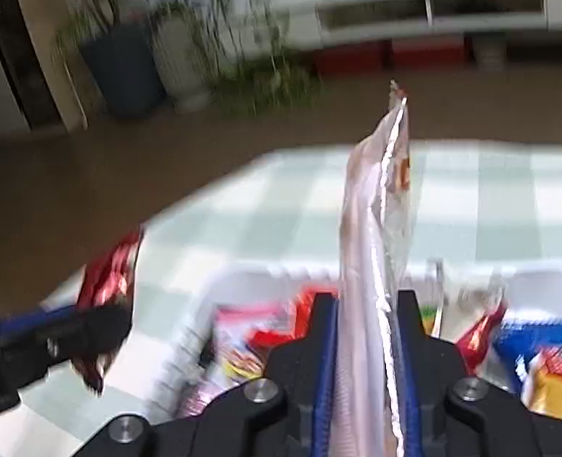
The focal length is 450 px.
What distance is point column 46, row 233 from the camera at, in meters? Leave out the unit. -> 1.70
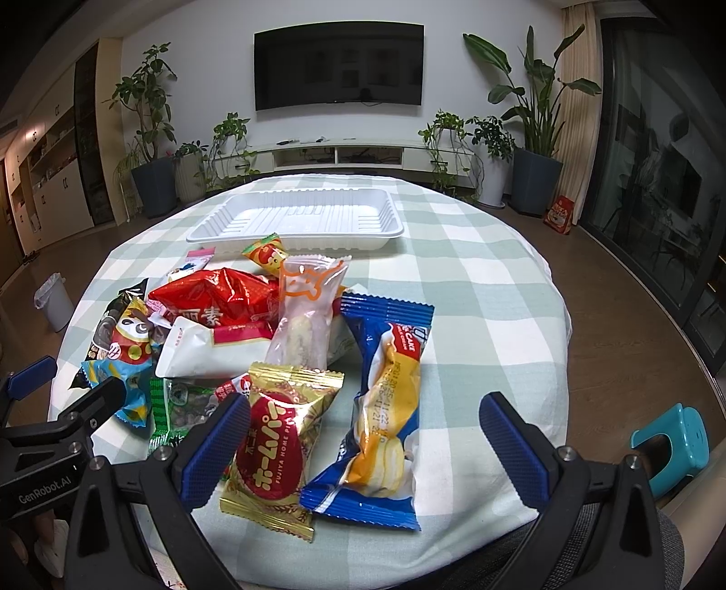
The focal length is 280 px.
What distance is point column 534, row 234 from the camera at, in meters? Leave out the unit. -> 1.65
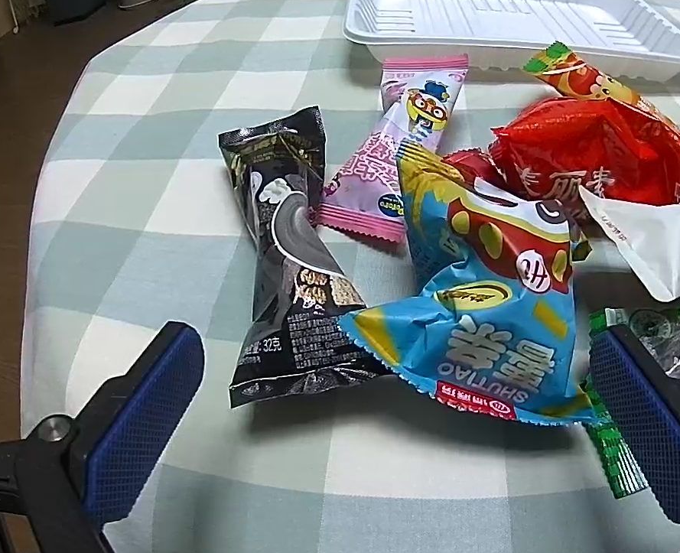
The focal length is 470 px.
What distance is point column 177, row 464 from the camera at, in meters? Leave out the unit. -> 0.14
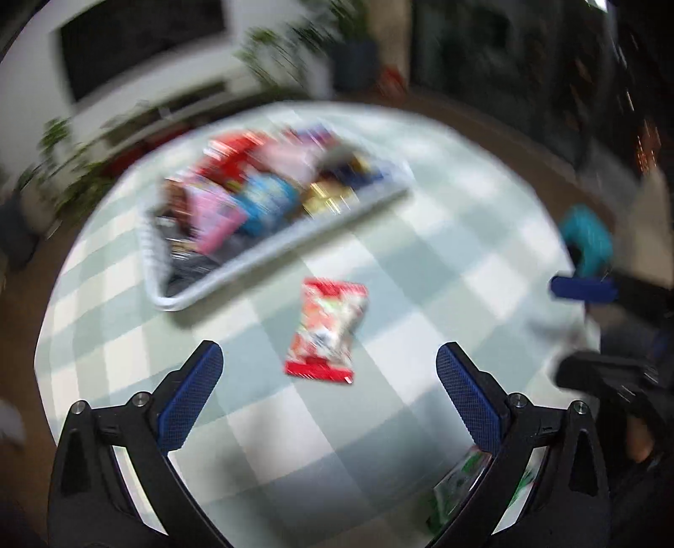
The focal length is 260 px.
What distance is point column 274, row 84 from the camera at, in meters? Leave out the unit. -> 1.54
